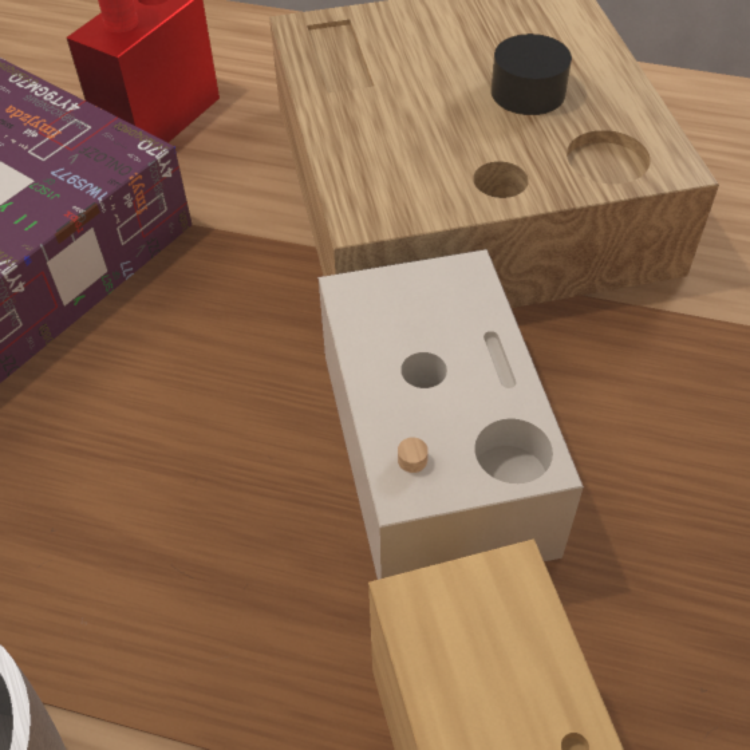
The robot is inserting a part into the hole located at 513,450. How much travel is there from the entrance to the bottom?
1.8cm
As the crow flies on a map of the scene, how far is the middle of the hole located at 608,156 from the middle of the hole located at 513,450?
16.8cm
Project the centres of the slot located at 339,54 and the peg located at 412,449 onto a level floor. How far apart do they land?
24.8cm
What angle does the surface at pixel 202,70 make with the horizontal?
90°
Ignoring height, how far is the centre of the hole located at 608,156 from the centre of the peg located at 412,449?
18.8cm
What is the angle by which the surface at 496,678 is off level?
0°
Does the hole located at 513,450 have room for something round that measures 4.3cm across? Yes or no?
No
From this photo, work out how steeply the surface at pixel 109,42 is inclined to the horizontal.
0°
